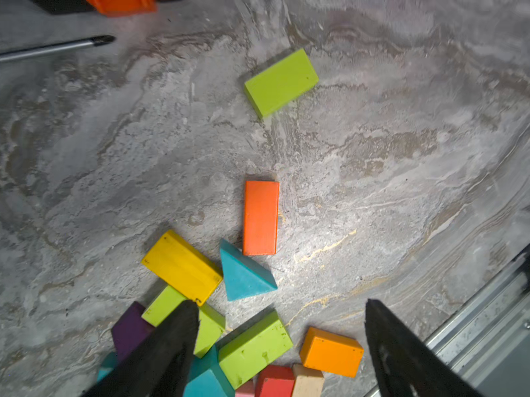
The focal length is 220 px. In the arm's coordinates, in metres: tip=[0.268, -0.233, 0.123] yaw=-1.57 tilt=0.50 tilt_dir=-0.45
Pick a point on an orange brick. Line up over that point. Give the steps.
Orange brick: at (260, 218)
Spot straight below the gripper: (256, 248)
Error right in the image ≈ 0.003 m
Error up in the image ≈ 0.024 m
Image right, in the arm's axes = (cos(yaw), sin(yaw)) = (cos(-1.57), sin(-1.57)) = (0.001, -1.000)
Image up, in the arm's axes = (-sin(yaw), cos(yaw)) = (1.000, 0.001)
Move = error right * image right + error up * image up = 0.003 * (0.001, -1.000) + 0.024 * (1.000, 0.001) = (0.024, -0.003) m
New position = tip + move = (0.268, -0.233) + (0.024, -0.003) = (0.292, -0.236) m
Length of the move = sqrt(0.024^2 + (-0.003)^2) = 0.024 m
Lined up already (within 0.02 m)? 0.024 >= 0.02, so no
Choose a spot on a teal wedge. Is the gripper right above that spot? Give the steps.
Teal wedge: at (245, 274)
Spot straight below the gripper: (256, 248)
Error right in the image ≈ -0.011 m
Error up in the image ≈ -0.015 m
Image right, in the arm's axes = (cos(yaw), sin(yaw)) = (cos(-1.57), sin(-1.57)) = (0.001, -1.000)
Image up, in the arm's axes = (-sin(yaw), cos(yaw)) = (1.000, 0.001)
Move = error right * image right + error up * image up = -0.011 * (0.001, -1.000) + (-0.015) * (1.000, 0.001) = (-0.015, 0.011) m
New position = tip + move = (0.268, -0.233) + (-0.015, 0.011) = (0.253, -0.222) m
Length of the move = sqrt((-0.015)^2 + 0.011^2) = 0.019 m
Lined up (within 0.02 m)? 0.019 < 0.02, so yes
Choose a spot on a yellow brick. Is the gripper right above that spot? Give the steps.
Yellow brick: at (182, 267)
Spot straight below the gripper: (256, 248)
Error right in the image ≈ -0.060 m
Error up in the image ≈ -0.011 m
Image right, in the arm's axes = (cos(yaw), sin(yaw)) = (cos(-1.57), sin(-1.57)) = (0.001, -1.000)
Image up, in the arm's axes = (-sin(yaw), cos(yaw)) = (1.000, 0.001)
Move = error right * image right + error up * image up = -0.060 * (0.001, -1.000) + (-0.011) * (1.000, 0.001) = (-0.011, 0.060) m
New position = tip + move = (0.268, -0.233) + (-0.011, 0.060) = (0.257, -0.173) m
Length of the move = sqrt((-0.011)^2 + 0.060^2) = 0.061 m
Lined up (within 0.02 m)? 0.061 >= 0.02, so no
